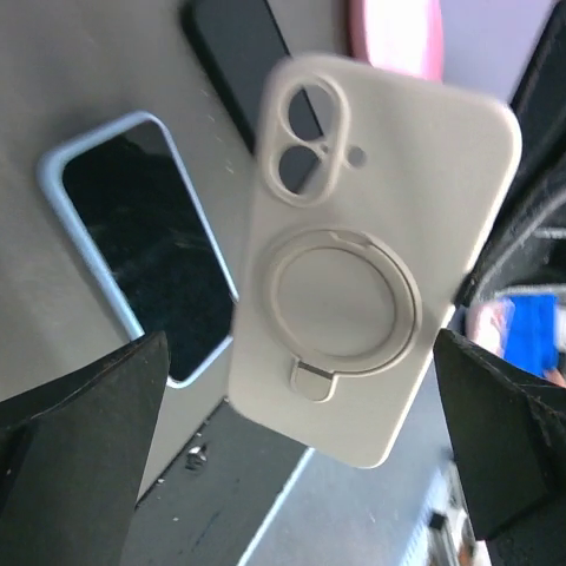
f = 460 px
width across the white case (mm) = 71
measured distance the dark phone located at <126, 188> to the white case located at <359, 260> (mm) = 147
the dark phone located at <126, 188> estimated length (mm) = 140
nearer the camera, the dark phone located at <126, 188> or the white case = white case
